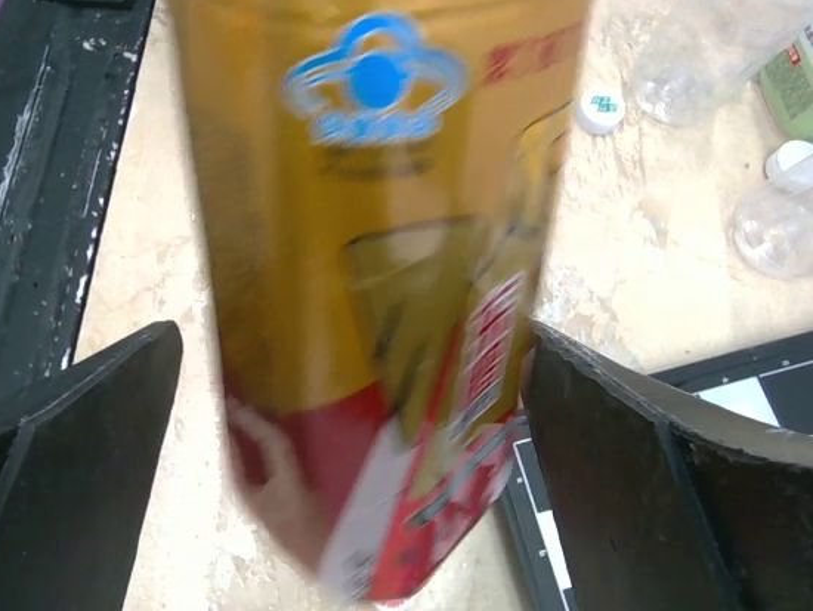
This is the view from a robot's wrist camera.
An arrow in the image starts at the white cap at pixel (600, 111) and ends at the bottle at pixel (745, 8). Ignoring vertical movement, which way does it point, left or right? Right.
Poking the chessboard at pixel (762, 382) so it moves away from the image's vertical centre line: right or left side? Left.
If the bottle at pixel (745, 8) and the white cap at pixel (600, 111) are sorted by x with reverse=False, which ends up last, the white cap at pixel (600, 111) or the bottle at pixel (745, 8)? The bottle.
